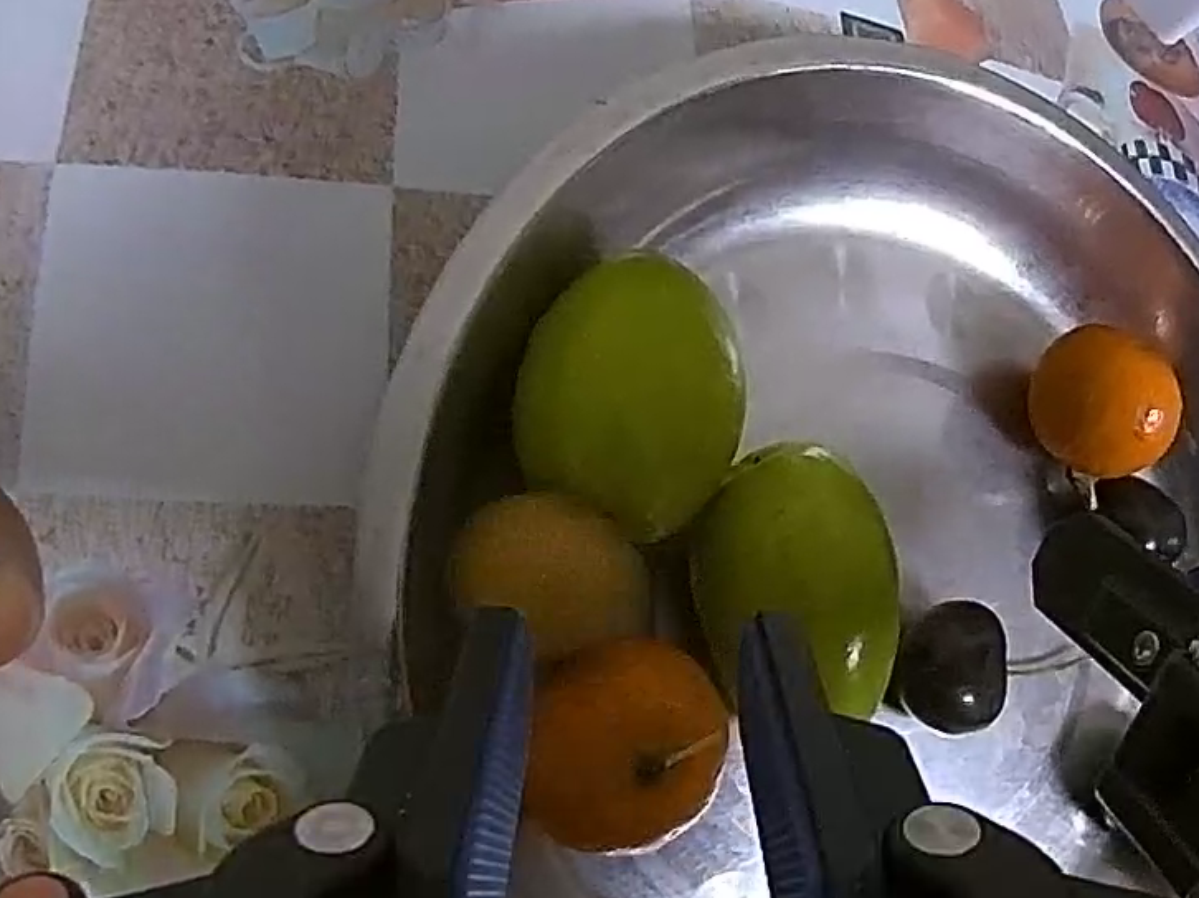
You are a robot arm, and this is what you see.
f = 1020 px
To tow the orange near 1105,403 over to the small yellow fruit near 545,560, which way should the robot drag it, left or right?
Left
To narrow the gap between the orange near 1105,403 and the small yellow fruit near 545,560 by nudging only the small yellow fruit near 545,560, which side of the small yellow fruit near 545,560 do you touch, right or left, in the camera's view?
Left
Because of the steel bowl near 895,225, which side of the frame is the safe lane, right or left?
Left
